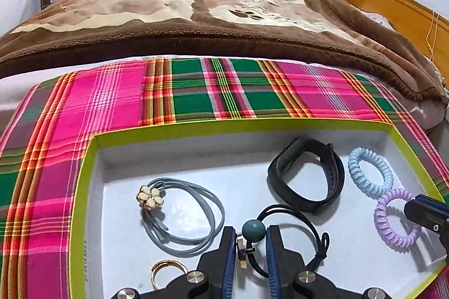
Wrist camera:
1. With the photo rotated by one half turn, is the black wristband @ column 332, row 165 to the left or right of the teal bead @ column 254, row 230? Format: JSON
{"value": "left"}
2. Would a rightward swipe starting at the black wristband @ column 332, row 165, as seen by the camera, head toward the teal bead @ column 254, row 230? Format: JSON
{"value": "no"}
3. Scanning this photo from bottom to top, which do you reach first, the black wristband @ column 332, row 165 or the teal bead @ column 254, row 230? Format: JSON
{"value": "the teal bead"}
